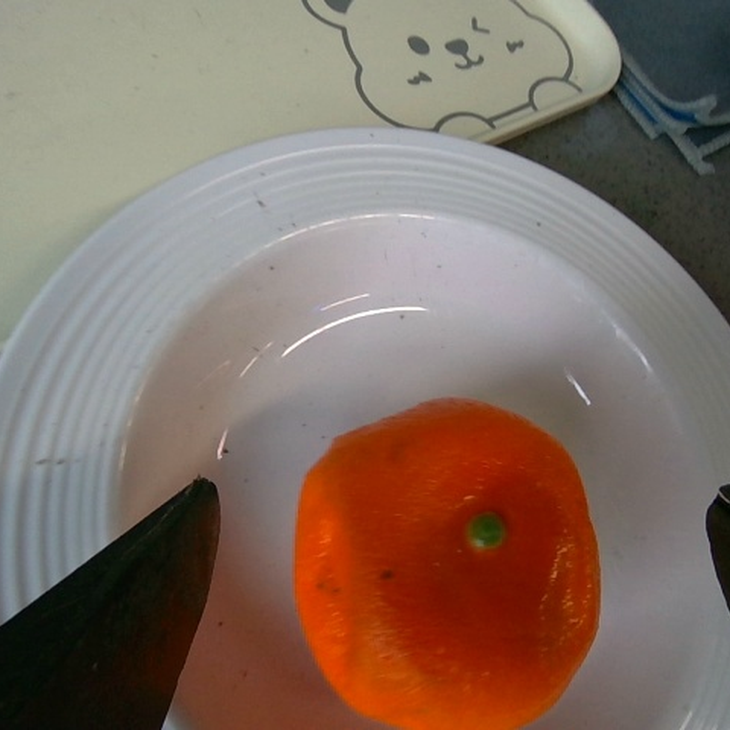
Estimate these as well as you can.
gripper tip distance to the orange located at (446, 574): 2 cm
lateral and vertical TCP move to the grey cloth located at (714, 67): Right 14 cm, then up 5 cm
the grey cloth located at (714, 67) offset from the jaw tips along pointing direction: 24 cm
